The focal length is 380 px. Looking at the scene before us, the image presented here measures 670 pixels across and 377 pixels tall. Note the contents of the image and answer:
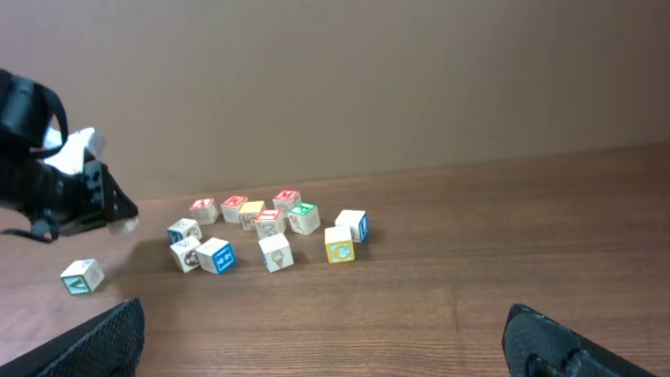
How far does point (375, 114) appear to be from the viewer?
58.8 cm

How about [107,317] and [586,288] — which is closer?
[107,317]

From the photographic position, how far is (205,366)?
32.5 centimetres

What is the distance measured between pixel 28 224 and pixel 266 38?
22.05 inches

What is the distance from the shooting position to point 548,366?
0.079 metres

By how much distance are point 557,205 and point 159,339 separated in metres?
0.477

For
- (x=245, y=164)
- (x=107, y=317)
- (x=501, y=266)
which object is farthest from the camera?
(x=245, y=164)

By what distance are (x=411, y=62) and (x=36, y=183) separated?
0.486 metres

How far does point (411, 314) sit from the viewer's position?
13.63 inches

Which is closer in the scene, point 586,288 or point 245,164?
point 586,288

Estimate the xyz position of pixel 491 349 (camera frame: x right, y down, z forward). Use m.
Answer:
(0.124, 0.128, 0.300)

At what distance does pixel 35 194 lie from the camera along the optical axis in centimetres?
36.4

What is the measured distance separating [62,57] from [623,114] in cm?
87.0

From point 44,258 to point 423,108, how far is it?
2.014 feet

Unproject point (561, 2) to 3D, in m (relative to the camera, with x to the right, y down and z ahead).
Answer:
(0.302, -0.248, 0.501)

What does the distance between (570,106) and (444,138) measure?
0.610ft

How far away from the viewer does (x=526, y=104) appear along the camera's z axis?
0.566 m

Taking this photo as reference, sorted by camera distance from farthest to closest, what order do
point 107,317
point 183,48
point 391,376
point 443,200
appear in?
point 183,48, point 443,200, point 391,376, point 107,317

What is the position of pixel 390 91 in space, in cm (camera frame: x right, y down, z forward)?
(8.4, -14.7, 57.0)

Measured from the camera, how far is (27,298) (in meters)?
0.455

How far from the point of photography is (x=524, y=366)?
8.7 cm

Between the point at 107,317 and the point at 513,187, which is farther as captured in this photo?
the point at 513,187

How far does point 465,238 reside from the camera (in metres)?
0.438
